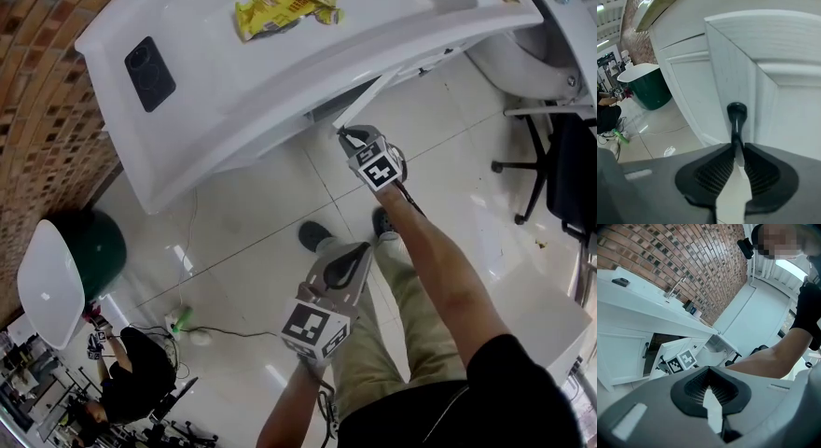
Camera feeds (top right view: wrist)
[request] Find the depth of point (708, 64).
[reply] It's about 16.9 cm away.
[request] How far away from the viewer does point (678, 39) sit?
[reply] That's 17.7 cm.
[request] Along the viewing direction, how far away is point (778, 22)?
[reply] I'd estimate 5.2 cm.
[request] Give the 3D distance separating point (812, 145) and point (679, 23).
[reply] It's about 37.9 cm.
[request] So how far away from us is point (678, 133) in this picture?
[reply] The depth is 90.2 cm.
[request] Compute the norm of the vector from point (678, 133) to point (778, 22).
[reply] ~96.4 cm
